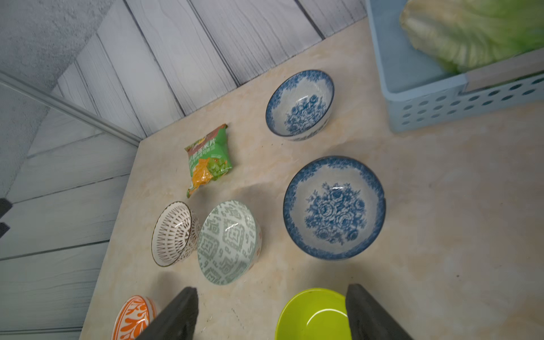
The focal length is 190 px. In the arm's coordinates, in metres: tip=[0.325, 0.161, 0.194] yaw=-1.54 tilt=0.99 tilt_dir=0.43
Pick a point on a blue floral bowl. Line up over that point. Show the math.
Blue floral bowl: pixel (335, 200)
Going straight down, the gripper lands at: (346, 276)
Gap right in the picture ~ 0.000 m
Gap up in the picture ~ 0.091 m
Picture right, in the arm's axes = (cos(yaw), sin(yaw)) = (cos(-1.54), sin(-1.54)) = (0.031, -1.000)
Picture up, in the arm's axes = (-sin(yaw), cos(yaw)) = (1.000, 0.031)
Move = gap right * picture right + gap up * picture up = 0.000 * (0.031, -1.000) + 0.091 * (1.000, 0.031) = (0.091, 0.003) m
Target = tip + move = (0.325, 0.161) + (0.091, 0.003) = (0.416, 0.164) m
Distance to move = sqrt(0.091**2 + 0.003**2) = 0.091 m
Lined up to begin with (within 0.02 m)? 0.091 >= 0.02, so no
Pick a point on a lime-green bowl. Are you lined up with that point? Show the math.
Lime-green bowl: pixel (314, 316)
Going straight down, the gripper lands at: (346, 276)
Gap right in the picture ~ -0.040 m
Gap up in the picture ~ -0.042 m
Picture right, in the arm's axes = (cos(yaw), sin(yaw)) = (cos(-1.54), sin(-1.54)) = (0.031, -1.000)
Picture up, in the arm's axes = (-sin(yaw), cos(yaw)) = (1.000, 0.031)
Move = gap right * picture right + gap up * picture up = -0.040 * (0.031, -1.000) + (-0.042) * (1.000, 0.031) = (-0.043, 0.039) m
Target = tip + move = (0.325, 0.161) + (-0.043, 0.039) = (0.282, 0.200) m
Distance to move = sqrt((-0.043)**2 + 0.039**2) = 0.058 m
Lined up (within 0.02 m)? 0.058 >= 0.02, so no
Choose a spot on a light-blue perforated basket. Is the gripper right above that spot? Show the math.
Light-blue perforated basket: pixel (429, 97)
Going straight down, the gripper lands at: (346, 276)
Gap right in the picture ~ 0.117 m
Gap up in the picture ~ 0.156 m
Picture right, in the arm's axes = (cos(yaw), sin(yaw)) = (cos(-1.54), sin(-1.54)) = (0.031, -1.000)
Picture up, in the arm's axes = (-sin(yaw), cos(yaw)) = (1.000, 0.031)
Move = gap right * picture right + gap up * picture up = 0.117 * (0.031, -1.000) + 0.156 * (1.000, 0.031) = (0.160, -0.112) m
Target = tip + move = (0.325, 0.161) + (0.160, -0.112) = (0.485, 0.049) m
Distance to move = sqrt(0.160**2 + (-0.112)**2) = 0.195 m
Lined up (within 0.02 m)? 0.195 >= 0.02, so no
